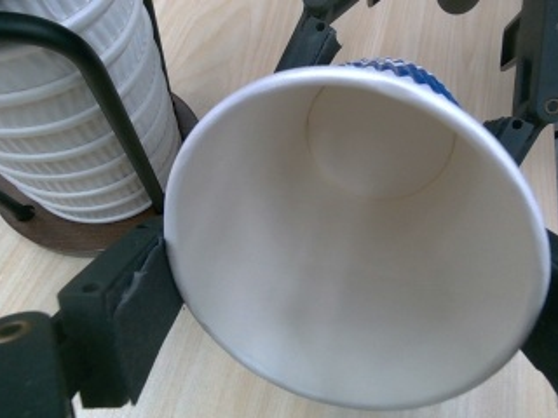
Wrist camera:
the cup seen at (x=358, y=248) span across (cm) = 8
